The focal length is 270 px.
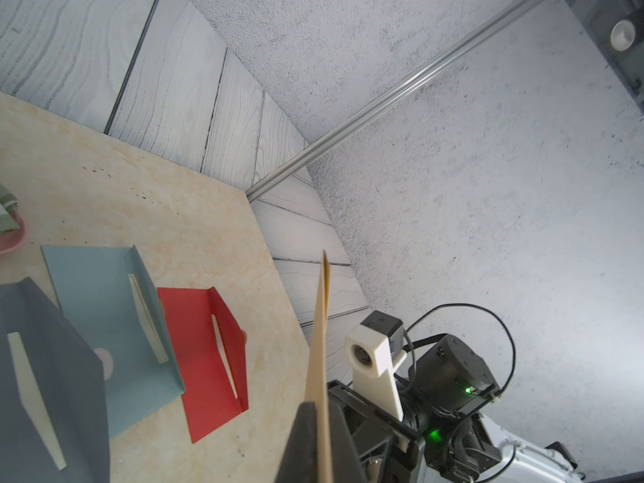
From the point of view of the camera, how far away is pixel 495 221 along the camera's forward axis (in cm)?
70.1

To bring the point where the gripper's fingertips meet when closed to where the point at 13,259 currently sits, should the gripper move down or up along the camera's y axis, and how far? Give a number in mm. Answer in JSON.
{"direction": "up", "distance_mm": 38}

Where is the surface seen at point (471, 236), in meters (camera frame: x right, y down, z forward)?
(0.383, -0.009, 0.718)

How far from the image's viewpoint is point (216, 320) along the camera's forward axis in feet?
1.62

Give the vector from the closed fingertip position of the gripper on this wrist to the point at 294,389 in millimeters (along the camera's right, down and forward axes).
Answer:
(-65, 280, 543)

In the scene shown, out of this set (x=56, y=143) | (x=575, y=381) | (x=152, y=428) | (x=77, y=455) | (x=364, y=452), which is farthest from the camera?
(x=575, y=381)

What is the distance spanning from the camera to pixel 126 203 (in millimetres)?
432

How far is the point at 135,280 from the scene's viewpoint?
385 millimetres

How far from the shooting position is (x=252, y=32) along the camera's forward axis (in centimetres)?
48.5

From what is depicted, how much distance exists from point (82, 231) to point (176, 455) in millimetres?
302

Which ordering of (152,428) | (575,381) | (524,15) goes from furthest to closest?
(524,15)
(575,381)
(152,428)

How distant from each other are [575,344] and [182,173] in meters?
0.97

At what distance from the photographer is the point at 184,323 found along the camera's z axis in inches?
16.94

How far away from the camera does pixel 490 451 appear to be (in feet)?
0.97

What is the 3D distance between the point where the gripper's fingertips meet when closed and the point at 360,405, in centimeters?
16.2

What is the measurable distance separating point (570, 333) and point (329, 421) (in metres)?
0.82

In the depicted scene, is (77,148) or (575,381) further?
(575,381)

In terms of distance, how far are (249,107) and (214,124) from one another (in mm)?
86

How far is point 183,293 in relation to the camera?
1.498 ft

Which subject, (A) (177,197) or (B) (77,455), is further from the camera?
(A) (177,197)

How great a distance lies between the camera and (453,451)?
0.904ft

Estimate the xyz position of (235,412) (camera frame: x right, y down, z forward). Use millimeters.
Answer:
(-149, 276, 443)

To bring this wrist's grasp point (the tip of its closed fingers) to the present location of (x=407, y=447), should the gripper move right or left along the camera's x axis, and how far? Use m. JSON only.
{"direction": "right", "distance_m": 0.070}

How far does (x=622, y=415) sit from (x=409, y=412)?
708 millimetres

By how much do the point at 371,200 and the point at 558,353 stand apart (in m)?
0.57

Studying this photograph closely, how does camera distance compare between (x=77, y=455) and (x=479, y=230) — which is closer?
(x=77, y=455)

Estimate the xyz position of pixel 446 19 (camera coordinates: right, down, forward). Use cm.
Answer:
(27.7, -46.7, 64.9)
